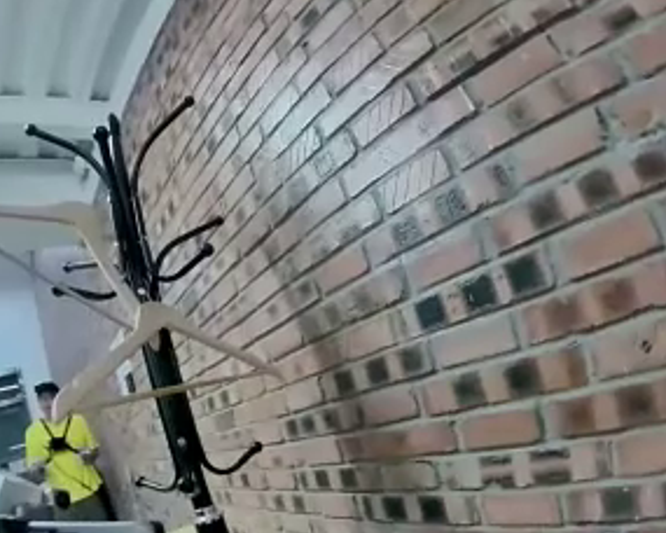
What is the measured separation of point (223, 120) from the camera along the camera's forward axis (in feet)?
2.892

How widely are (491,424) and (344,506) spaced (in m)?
0.364

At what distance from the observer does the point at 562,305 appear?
391mm

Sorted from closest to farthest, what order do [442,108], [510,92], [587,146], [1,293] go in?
[587,146]
[510,92]
[442,108]
[1,293]

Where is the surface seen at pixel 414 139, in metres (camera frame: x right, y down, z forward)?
(0.117, -0.189, 0.538)

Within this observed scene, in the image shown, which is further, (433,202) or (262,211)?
(262,211)

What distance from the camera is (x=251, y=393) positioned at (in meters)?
0.800

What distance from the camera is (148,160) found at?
1.208m

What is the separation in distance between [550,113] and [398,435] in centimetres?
50.0

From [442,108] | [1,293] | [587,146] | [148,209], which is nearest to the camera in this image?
[587,146]

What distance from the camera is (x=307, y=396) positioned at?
2.190 feet

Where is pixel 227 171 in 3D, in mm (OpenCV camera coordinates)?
(-245, -234, 865)

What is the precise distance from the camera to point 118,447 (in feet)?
5.877

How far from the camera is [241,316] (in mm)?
822

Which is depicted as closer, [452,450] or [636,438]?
[636,438]

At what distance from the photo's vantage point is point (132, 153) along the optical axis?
4.364 ft

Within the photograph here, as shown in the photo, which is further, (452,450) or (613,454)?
(452,450)

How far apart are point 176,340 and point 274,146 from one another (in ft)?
2.285

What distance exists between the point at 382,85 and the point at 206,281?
628 millimetres

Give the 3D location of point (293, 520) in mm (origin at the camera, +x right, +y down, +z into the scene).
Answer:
(-91, 595, 689)

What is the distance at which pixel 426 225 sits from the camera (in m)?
0.520

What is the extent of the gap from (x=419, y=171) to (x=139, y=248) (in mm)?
448
